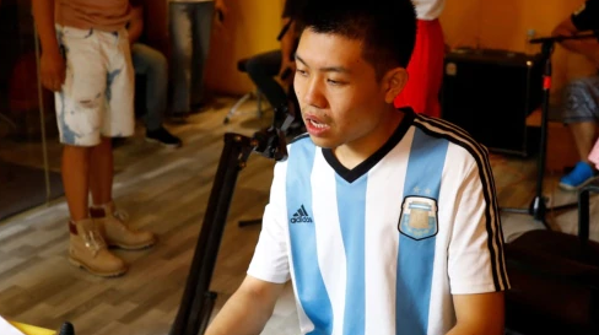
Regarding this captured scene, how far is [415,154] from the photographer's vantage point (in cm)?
146

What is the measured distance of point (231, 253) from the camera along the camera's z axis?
368cm

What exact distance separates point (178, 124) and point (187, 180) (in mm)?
1260

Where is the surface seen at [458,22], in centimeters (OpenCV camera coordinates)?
(96, -88, 552)

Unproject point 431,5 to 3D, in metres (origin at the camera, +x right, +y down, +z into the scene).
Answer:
(0.47, -0.57, 3.23)

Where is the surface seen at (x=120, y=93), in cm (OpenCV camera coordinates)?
(-68, -28, 346)

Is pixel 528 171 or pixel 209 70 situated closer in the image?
pixel 528 171

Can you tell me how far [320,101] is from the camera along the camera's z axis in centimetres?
142

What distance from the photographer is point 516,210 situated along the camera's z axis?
4059 mm

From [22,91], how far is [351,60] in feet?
10.2

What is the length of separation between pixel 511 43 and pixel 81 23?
2.94 meters

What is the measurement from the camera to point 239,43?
21.3 feet

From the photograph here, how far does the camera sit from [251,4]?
6.36 metres

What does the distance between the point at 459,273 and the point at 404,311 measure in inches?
4.5

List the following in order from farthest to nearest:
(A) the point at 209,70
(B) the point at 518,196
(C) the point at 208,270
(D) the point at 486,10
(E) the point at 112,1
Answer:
(A) the point at 209,70 > (D) the point at 486,10 > (B) the point at 518,196 > (E) the point at 112,1 > (C) the point at 208,270

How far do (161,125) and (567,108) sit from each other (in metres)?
2.31

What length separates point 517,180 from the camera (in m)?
4.55

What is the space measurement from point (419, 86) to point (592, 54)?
5.67 feet

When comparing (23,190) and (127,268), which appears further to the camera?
(23,190)

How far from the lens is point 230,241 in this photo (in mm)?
3806

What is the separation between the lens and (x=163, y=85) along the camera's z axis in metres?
5.44

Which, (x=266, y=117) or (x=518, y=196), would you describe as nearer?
(x=518, y=196)

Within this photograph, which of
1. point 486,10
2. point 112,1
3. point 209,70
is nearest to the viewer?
point 112,1
